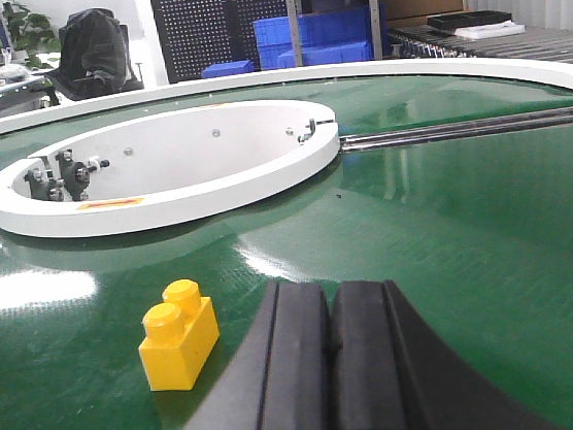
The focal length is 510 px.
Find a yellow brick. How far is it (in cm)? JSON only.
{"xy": [177, 335], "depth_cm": 35.5}
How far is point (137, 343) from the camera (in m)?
0.422
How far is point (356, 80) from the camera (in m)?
1.568
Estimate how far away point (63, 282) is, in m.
0.544
